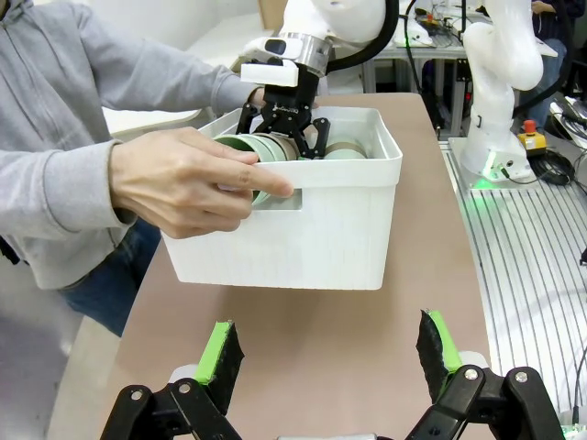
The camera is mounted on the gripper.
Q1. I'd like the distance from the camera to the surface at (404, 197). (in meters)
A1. ~0.635 m.

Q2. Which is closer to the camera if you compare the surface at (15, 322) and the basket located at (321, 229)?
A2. The basket located at (321, 229).

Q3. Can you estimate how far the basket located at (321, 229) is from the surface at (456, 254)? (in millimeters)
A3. ~315 mm.

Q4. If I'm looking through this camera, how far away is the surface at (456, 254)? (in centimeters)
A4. ~52.5 cm.

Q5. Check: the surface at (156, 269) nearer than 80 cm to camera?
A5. Yes.

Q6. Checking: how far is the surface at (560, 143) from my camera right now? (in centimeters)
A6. ~86.1 cm.

